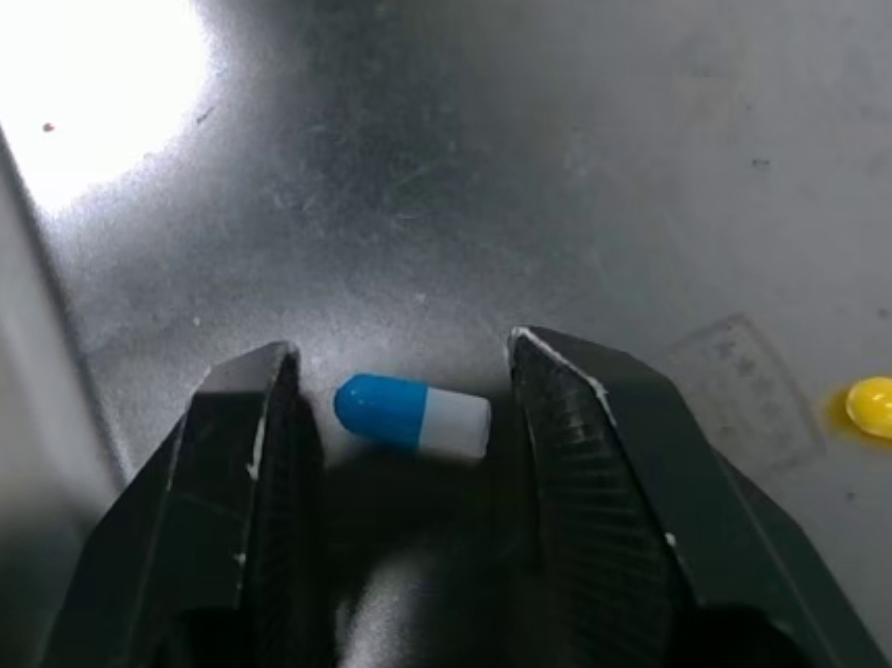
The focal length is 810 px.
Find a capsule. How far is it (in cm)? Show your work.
Pixel: (408, 415)
Endpoints: (335, 396), (486, 434)
Size in the image = sqrt((486 - 335)**2 + (434 - 396)**2) = 156 px
Real size ~ 2.0 cm
Distance from the camera = focal length * real size / size in the image = 810 * 2.0 / 156 = 10.4 cm
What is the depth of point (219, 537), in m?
0.065
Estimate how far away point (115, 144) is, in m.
0.116
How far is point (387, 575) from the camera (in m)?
0.099
